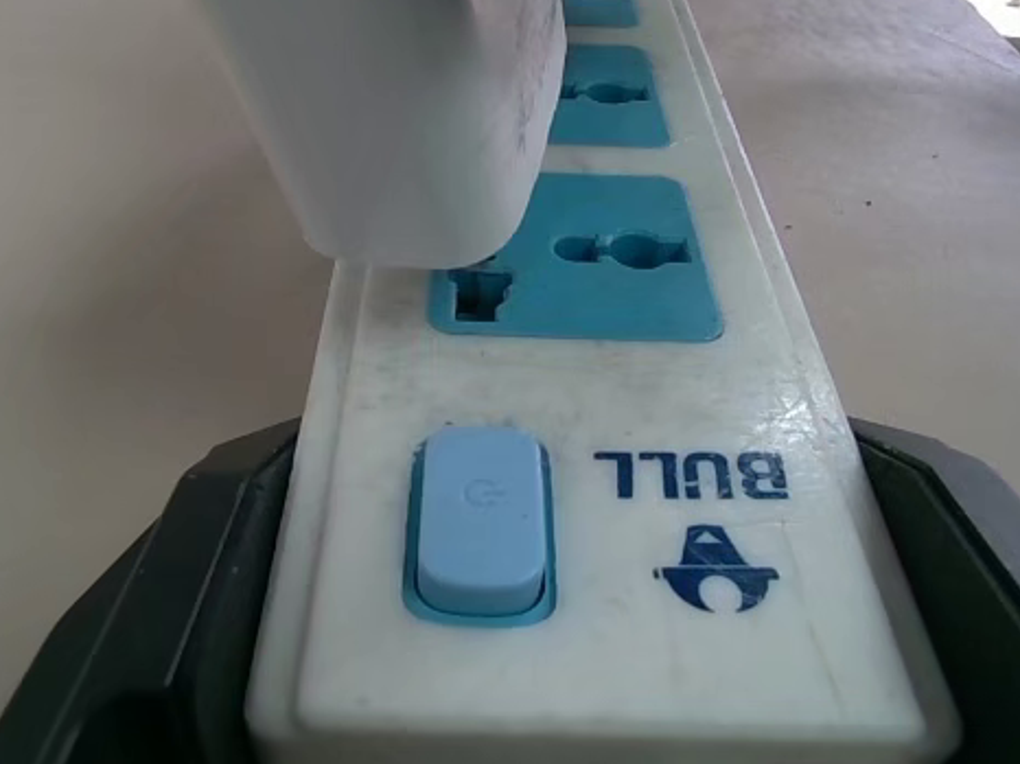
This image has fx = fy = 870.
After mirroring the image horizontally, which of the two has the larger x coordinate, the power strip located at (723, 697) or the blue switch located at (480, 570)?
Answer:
the blue switch
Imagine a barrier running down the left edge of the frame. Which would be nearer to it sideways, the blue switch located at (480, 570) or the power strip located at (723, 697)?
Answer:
the blue switch
